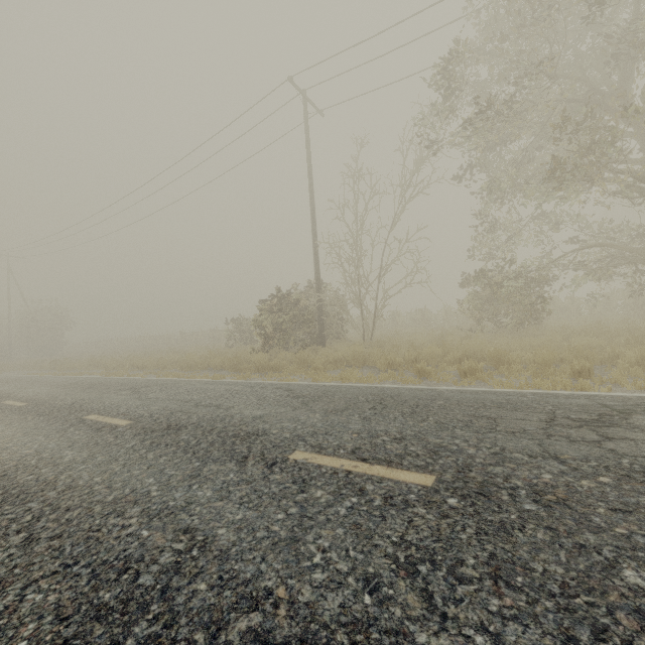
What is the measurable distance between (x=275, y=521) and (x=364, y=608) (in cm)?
94

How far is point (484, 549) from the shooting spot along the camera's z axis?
1907 millimetres

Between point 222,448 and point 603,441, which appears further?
point 222,448

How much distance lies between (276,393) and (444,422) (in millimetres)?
3690

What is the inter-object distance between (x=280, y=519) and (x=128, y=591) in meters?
0.98

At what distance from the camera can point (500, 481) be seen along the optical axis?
102 inches

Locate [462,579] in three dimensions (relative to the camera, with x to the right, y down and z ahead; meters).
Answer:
(0.74, 1.37, 1.72)

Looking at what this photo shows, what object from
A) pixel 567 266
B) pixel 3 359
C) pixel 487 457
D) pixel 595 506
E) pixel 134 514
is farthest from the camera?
pixel 3 359

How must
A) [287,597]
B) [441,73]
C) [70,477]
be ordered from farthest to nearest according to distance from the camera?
1. [441,73]
2. [70,477]
3. [287,597]

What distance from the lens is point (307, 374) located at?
9.40 m

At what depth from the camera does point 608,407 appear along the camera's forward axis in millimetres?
4109

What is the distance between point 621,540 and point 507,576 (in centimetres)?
77

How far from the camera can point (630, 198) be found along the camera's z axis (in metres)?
8.77

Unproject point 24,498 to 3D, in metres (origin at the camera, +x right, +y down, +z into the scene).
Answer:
(-2.94, 1.74, 3.19)

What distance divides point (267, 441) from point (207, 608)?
7.25 ft

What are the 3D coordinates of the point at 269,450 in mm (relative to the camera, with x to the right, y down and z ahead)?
(-599, 1455, 3652)

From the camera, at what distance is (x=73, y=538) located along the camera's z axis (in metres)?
2.46

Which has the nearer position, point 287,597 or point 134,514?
point 287,597

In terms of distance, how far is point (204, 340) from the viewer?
3002 centimetres

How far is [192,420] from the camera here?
5.18 meters

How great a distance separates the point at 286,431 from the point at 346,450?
1.07m

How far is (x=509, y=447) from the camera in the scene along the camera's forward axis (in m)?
3.16

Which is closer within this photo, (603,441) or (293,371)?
(603,441)
